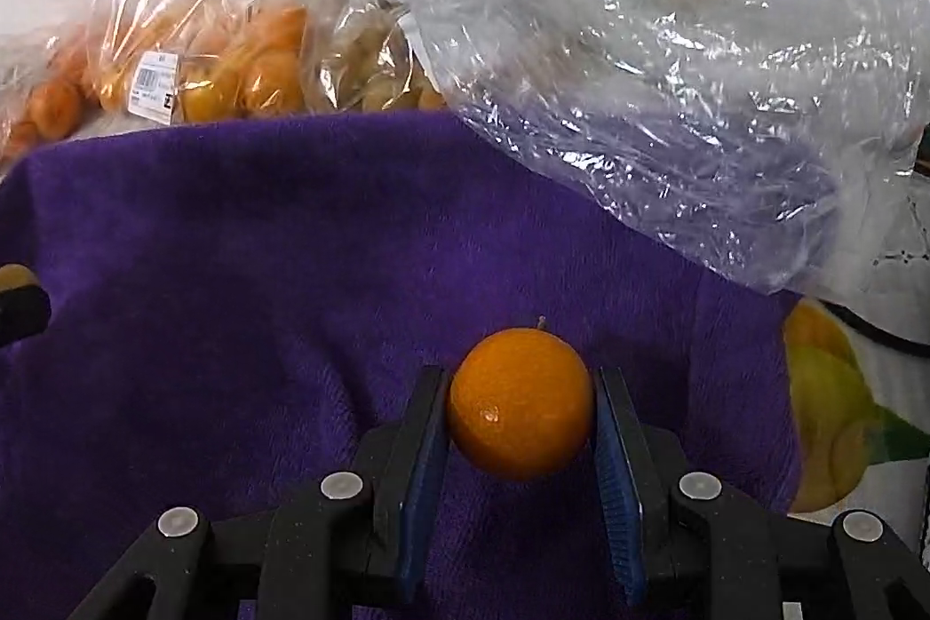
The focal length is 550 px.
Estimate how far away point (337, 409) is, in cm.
13.7
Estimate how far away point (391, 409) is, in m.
0.138
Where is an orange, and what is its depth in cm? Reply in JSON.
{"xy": [521, 393], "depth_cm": 10.3}
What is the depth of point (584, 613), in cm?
10.2
